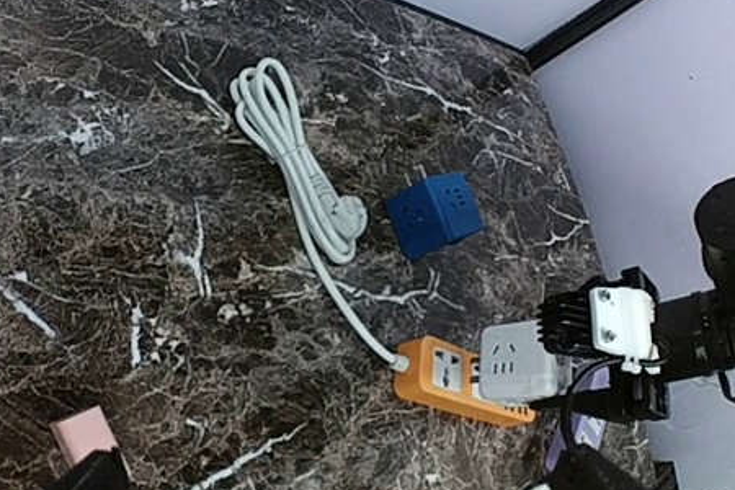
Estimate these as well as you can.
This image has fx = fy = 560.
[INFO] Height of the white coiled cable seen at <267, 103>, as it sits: 3.9 cm
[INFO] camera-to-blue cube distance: 47.5 cm
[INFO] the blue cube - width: 8.0 cm
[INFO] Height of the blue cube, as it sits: 6.0 cm
